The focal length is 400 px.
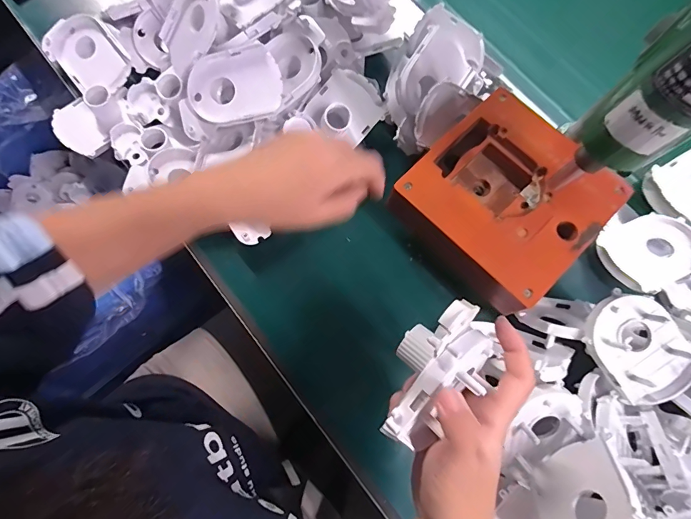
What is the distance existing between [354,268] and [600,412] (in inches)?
9.16

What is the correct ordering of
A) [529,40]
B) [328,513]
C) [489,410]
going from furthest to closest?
[529,40], [328,513], [489,410]

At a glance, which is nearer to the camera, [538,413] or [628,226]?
[538,413]

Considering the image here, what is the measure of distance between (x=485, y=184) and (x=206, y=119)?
0.28m

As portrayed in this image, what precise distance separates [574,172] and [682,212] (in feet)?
0.65

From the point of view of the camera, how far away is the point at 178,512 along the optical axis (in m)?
0.22

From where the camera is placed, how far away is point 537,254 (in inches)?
13.57

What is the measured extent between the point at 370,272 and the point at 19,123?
0.65 meters

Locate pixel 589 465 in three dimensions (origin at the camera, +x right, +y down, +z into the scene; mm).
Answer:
(173, 146, 299)

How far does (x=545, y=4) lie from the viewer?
1.66 metres

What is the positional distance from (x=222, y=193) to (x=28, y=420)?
0.593 feet

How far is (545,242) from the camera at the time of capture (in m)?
0.35

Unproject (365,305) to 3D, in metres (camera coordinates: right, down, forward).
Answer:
(0.018, 0.045, 0.392)

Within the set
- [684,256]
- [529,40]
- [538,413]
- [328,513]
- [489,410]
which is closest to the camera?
[489,410]

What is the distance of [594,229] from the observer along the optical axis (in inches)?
13.79

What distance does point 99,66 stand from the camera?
1.336ft

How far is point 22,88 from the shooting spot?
1.973 ft

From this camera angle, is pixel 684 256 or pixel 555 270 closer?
pixel 555 270

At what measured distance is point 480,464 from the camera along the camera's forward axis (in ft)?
0.76

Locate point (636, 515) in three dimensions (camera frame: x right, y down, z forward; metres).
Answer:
(0.175, 0.155, 0.257)

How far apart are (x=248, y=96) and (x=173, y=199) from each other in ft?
0.51

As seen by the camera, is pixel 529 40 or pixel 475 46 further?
pixel 529 40

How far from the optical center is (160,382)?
0.47m
